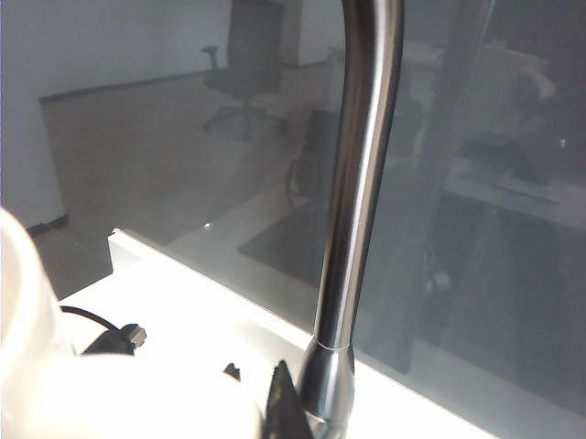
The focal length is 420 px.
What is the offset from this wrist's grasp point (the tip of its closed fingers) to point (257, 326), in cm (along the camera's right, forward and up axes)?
(-2.9, 29.1, -6.3)

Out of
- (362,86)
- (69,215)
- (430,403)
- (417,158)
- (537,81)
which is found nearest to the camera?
(362,86)

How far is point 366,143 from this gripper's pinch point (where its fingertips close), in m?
0.120

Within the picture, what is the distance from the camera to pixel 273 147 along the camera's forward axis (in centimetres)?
31.3

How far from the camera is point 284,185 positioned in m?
0.319

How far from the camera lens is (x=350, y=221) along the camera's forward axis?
0.209 m

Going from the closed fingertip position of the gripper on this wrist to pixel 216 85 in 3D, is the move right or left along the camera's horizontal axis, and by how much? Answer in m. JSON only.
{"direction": "left", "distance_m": 0.054}

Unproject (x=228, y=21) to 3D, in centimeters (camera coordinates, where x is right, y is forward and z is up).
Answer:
(-4.9, 29.5, 13.9)

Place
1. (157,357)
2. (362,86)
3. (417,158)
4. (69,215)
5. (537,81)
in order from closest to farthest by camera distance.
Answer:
(362,86), (537,81), (417,158), (157,357), (69,215)

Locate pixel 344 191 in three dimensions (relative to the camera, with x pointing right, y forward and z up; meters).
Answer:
(0.023, 0.202, 0.013)

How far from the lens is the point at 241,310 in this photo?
39.8 centimetres

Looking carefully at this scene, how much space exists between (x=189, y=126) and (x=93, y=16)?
0.447ft

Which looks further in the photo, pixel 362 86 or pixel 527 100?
pixel 527 100

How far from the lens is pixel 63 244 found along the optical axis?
1.826ft

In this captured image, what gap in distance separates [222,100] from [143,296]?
0.265 meters

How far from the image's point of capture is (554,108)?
0.692 ft

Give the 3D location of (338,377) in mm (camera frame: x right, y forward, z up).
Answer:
(25, 258, -98)

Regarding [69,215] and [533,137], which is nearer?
[533,137]

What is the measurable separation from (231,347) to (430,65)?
316mm

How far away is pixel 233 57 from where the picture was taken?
0.997 ft

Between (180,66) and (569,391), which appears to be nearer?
(569,391)

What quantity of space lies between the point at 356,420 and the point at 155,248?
0.274m

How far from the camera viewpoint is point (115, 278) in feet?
1.646

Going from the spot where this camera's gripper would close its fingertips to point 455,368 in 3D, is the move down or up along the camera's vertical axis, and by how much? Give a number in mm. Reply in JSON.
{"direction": "down", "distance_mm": 71}

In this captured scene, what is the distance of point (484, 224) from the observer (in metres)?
0.252

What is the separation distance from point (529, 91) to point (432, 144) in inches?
2.22

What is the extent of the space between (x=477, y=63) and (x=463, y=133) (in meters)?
0.037
